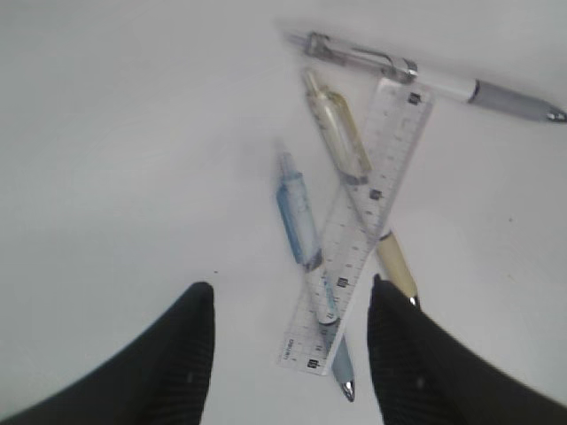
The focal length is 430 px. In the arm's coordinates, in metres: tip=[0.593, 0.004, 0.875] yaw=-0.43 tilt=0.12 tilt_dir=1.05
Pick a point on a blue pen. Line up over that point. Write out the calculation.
Blue pen: pixel (299, 218)
Where the gripper would land: (286, 209)
Error right in the picture: about 0.006 m
Error up in the picture: about -0.005 m
Picture right, in the arm's axes = (cos(yaw), sin(yaw)) = (cos(-0.43), sin(-0.43)) = (0.909, -0.417)
Picture up, in the arm's axes = (-sin(yaw), cos(yaw)) = (0.417, 0.909)
Move = error right * picture right + error up * picture up = 0.006 * (0.909, -0.417) + (-0.005) * (0.417, 0.909) = (0.003, -0.007) m
Goal = tip + move = (0.593, 0.004) + (0.003, -0.007) = (0.596, -0.003) m
Length of the move = sqrt(0.003^2 + (-0.007)^2) = 0.008 m
Lined up to begin with (within 0.02 m)? 0.008 < 0.02, so yes
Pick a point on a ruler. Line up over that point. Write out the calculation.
Ruler: pixel (363, 230)
Where the gripper would land: (286, 209)
Error right in the picture: about 0.040 m
Error up in the picture: about -0.013 m
Picture right, in the arm's axes = (cos(yaw), sin(yaw)) = (cos(-0.43), sin(-0.43)) = (0.909, -0.417)
Picture up, in the arm's axes = (-sin(yaw), cos(yaw)) = (0.417, 0.909)
Move = error right * picture right + error up * picture up = 0.040 * (0.909, -0.417) + (-0.013) * (0.417, 0.909) = (0.031, -0.028) m
Goal = tip + move = (0.593, 0.004) + (0.031, -0.028) = (0.624, -0.024) m
Length of the move = sqrt(0.031^2 + (-0.028)^2) = 0.042 m
Lined up to begin with (within 0.02 m)? 0.042 >= 0.02, so no
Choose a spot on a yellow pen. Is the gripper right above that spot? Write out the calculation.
Yellow pen: pixel (339, 133)
Where the gripper would land: (286, 209)
Error right in the picture: about 0.025 m
Error up in the picture: about 0.040 m
Picture right, in the arm's axes = (cos(yaw), sin(yaw)) = (cos(-0.43), sin(-0.43)) = (0.909, -0.417)
Picture up, in the arm's axes = (-sin(yaw), cos(yaw)) = (0.417, 0.909)
Move = error right * picture right + error up * picture up = 0.025 * (0.909, -0.417) + 0.040 * (0.417, 0.909) = (0.039, 0.026) m
Goal = tip + move = (0.593, 0.004) + (0.039, 0.026) = (0.632, 0.030) m
Length of the move = sqrt(0.039^2 + 0.026^2) = 0.047 m
Lined up (within 0.02 m)? 0.047 >= 0.02, so no
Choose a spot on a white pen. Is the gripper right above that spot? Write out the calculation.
White pen: pixel (426, 76)
Where the gripper would land: (286, 209)
Error right in the picture: about 0.065 m
Error up in the picture: about 0.066 m
Picture right, in the arm's axes = (cos(yaw), sin(yaw)) = (cos(-0.43), sin(-0.43)) = (0.909, -0.417)
Picture up, in the arm's axes = (-sin(yaw), cos(yaw)) = (0.417, 0.909)
Move = error right * picture right + error up * picture up = 0.065 * (0.909, -0.417) + 0.066 * (0.417, 0.909) = (0.087, 0.033) m
Goal = tip + move = (0.593, 0.004) + (0.087, 0.033) = (0.680, 0.037) m
Length of the move = sqrt(0.087^2 + 0.033^2) = 0.093 m
Lined up (within 0.02 m)? 0.093 >= 0.02, so no
